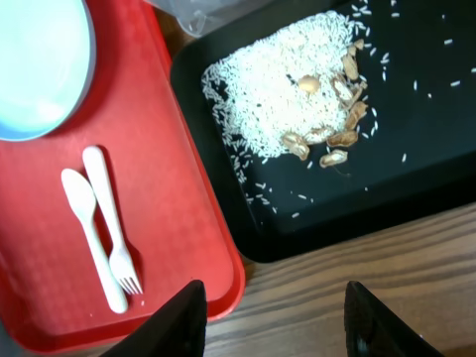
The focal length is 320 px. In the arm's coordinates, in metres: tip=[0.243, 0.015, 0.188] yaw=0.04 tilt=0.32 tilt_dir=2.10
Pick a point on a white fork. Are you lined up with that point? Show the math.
White fork: pixel (122, 267)
Going straight down, the gripper lands at: (309, 184)
Error right in the picture: about -0.189 m
Error up in the picture: about -0.091 m
Picture right, in the arm's axes = (cos(yaw), sin(yaw)) = (cos(0.04), sin(0.04)) = (0.999, 0.040)
Picture up, in the arm's axes = (-sin(yaw), cos(yaw)) = (-0.040, 0.999)
Move = error right * picture right + error up * picture up = -0.189 * (0.999, 0.040) + (-0.091) * (-0.040, 0.999) = (-0.185, -0.098) m
Target = tip + move = (0.243, 0.015) + (-0.185, -0.098) = (0.058, -0.083) m
Length of the move = sqrt((-0.185)^2 + (-0.098)^2) = 0.209 m
Lined up (within 0.02 m)? 0.209 >= 0.02, so no
